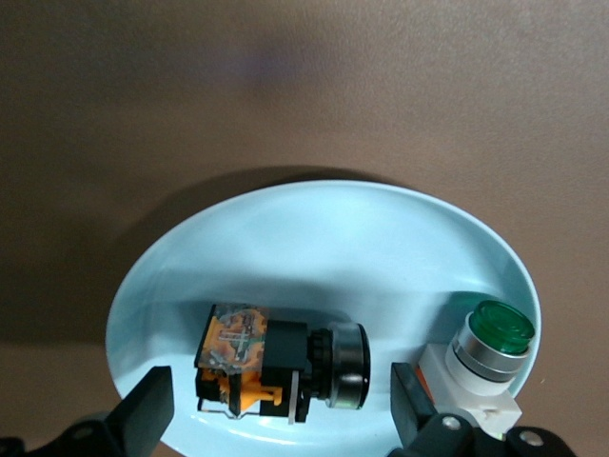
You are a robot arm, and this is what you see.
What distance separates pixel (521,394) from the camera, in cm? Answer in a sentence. The range from the camera to pixel (521,394) is 20.5 cm.
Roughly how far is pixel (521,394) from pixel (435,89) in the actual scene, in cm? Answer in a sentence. The straight-line distance between pixel (521,394) and pixel (435,89) is 17.9 cm.
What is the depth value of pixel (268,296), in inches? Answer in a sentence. Pixel (268,296) lies at roughly 6.4 in from the camera.
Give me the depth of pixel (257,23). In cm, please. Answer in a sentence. Measured from the camera, pixel (257,23) is 11.2 cm away.
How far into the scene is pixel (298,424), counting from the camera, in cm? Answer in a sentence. Measured from the camera, pixel (298,424) is 20.8 cm away.
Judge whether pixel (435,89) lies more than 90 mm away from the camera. Yes
